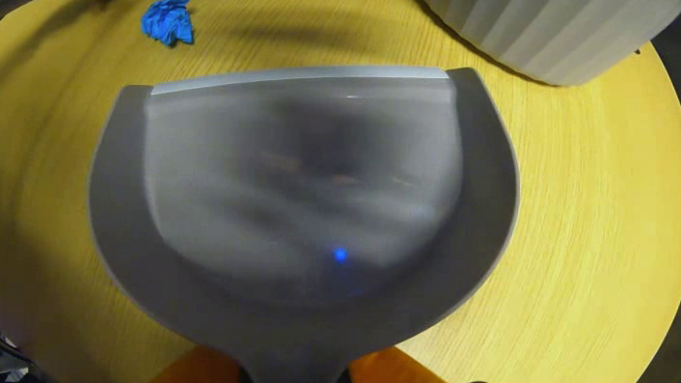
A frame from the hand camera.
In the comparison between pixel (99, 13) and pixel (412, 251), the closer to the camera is pixel (412, 251).
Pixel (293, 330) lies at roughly 11.4 centimeters from the camera.
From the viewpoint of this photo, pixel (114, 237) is 10.9 centimeters away.
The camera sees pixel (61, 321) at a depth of 12.3 centimeters.
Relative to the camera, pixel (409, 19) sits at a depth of 18.2 centimeters.
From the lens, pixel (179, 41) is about 17.0 centimeters away.
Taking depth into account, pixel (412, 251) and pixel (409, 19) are 17.1 centimeters apart.
